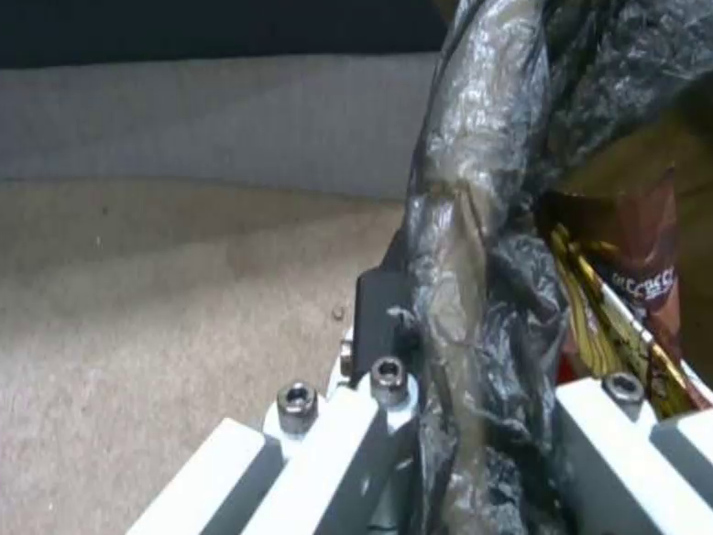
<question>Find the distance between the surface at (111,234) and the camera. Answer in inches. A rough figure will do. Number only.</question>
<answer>22</answer>
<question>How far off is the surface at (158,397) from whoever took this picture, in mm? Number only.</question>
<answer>435</answer>
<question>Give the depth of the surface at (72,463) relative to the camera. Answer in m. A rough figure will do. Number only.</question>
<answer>0.40</answer>
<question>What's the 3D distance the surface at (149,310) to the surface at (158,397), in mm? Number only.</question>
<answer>88</answer>
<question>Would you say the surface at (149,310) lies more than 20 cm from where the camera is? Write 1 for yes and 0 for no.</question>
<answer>1</answer>
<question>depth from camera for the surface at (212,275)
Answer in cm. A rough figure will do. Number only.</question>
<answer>52</answer>
